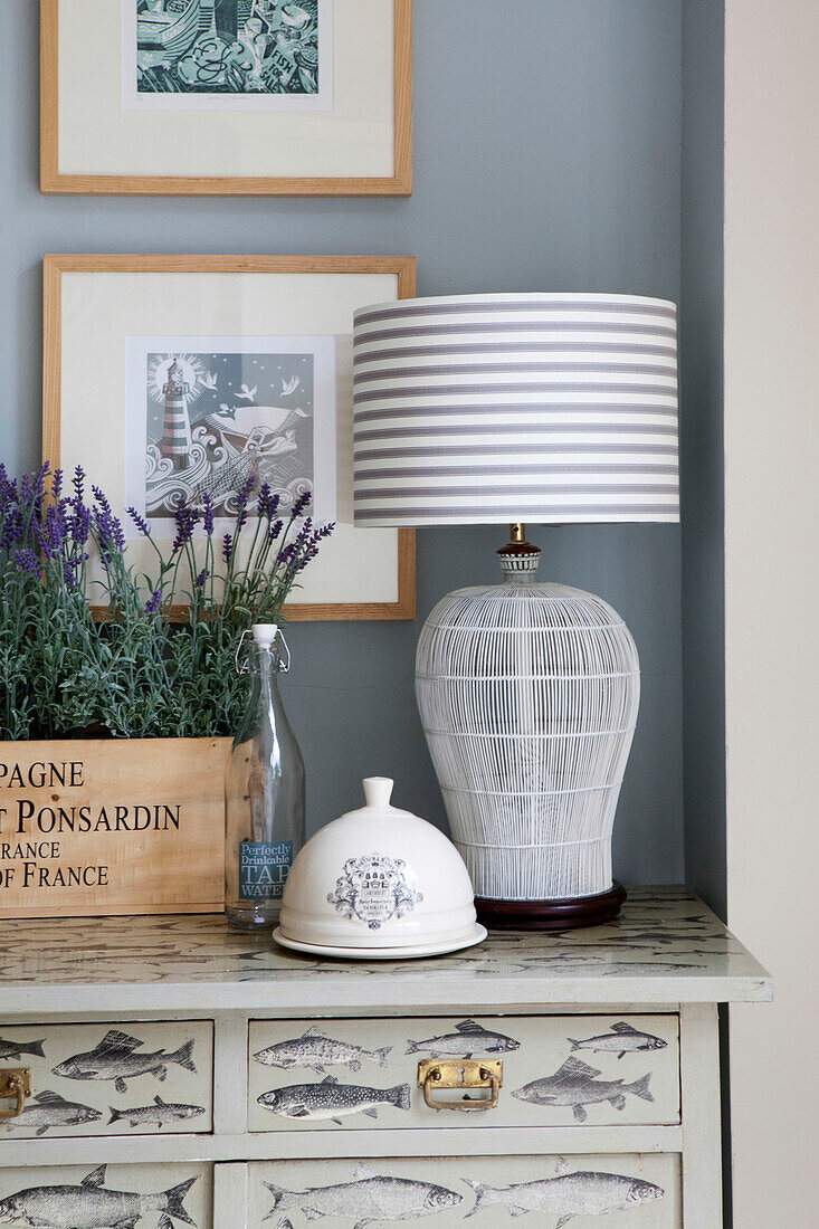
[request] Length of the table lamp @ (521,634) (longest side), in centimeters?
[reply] Maybe 67 cm.
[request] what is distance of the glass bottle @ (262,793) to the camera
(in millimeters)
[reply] Maybe 1934 mm.
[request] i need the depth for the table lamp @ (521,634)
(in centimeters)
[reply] Looks like 187 cm.
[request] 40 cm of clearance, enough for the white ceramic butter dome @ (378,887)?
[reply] Yes
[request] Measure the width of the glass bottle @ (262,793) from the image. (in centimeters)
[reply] 9 cm wide.
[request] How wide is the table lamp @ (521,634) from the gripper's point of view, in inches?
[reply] It's about 13 in across.
